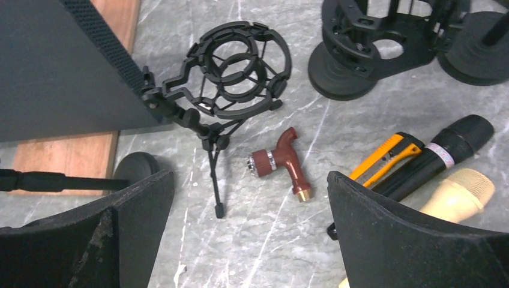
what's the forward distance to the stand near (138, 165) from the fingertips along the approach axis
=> About 15.4 cm.
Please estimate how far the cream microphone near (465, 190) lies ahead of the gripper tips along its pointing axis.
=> About 6.5 cm.
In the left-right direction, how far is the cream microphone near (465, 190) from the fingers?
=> 23.7 cm to the right.
